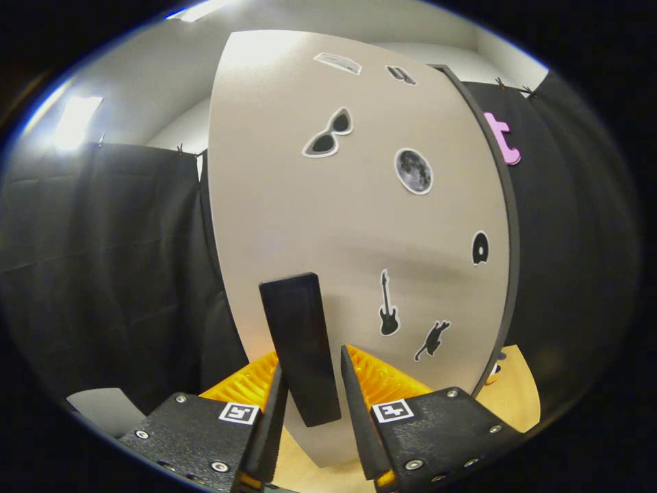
real distance the spot at pixel (197, 201) to the spot at pixel (321, 370) (centimeters): 125
camera distance difference the spot at pixel (197, 201) vs the spot at pixel (398, 396) (centimeters): 99
the spot at pixel (169, 348)–the spot at pixel (204, 241) distance (centimeters): 67
measured depth of the spot at pixel (169, 348) (centimeters): 73
the spot at pixel (321, 370) distance from lens (centimeters): 12
